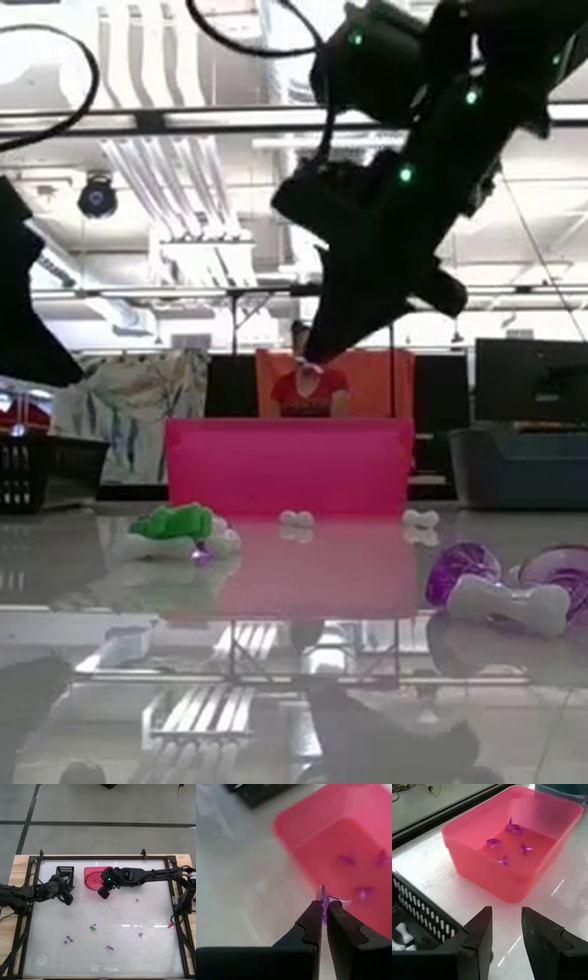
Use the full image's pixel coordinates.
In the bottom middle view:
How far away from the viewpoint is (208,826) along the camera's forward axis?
0.27 meters

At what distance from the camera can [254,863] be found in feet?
0.80

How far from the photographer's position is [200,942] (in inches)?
8.67

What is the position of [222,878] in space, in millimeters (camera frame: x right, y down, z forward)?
(-93, -5, 242)

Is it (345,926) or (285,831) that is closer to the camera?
(345,926)

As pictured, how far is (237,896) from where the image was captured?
9.10 inches

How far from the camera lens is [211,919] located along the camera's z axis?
8.93 inches

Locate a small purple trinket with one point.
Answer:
[322,895]

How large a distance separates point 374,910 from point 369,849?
79mm

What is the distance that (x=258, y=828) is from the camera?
0.26m

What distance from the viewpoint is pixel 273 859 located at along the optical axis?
0.789 feet

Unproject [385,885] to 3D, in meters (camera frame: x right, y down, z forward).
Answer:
(0.113, 0.004, 0.207)

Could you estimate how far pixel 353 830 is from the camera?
9.21 inches

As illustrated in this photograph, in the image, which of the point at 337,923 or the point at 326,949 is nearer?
the point at 337,923

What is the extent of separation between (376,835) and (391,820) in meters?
0.03

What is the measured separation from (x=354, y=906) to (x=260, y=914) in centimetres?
11.4

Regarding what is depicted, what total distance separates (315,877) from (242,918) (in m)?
0.10

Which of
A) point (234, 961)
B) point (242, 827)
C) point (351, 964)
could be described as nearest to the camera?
point (234, 961)
